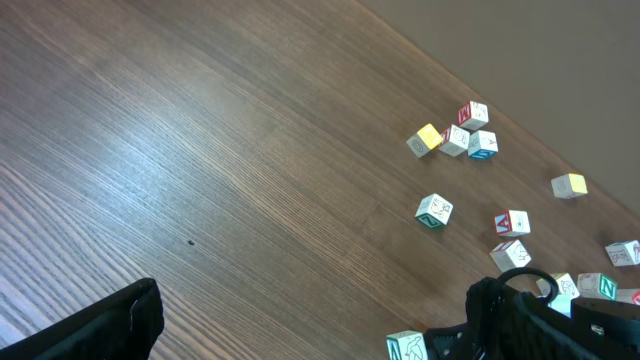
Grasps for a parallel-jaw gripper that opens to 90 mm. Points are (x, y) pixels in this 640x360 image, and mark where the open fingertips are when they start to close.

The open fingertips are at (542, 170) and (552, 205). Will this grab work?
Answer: No

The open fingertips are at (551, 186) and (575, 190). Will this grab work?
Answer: Yes

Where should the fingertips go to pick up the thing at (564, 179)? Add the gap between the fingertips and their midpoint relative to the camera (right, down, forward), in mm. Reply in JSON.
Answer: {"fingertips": [[556, 171], [567, 206]], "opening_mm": 58, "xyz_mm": [384, 12, 510]}

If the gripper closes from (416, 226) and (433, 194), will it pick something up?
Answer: Yes

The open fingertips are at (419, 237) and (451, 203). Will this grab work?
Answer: Yes

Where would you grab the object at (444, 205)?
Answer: [[412, 194], [447, 231]]

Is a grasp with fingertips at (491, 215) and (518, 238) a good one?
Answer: Yes

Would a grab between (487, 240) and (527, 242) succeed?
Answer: No

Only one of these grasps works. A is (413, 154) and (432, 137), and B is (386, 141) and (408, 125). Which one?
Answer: A

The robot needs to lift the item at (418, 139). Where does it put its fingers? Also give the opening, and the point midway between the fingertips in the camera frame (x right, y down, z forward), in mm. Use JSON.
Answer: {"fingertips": [[411, 129], [427, 159]], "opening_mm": 49, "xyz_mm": [141, -52, 460]}

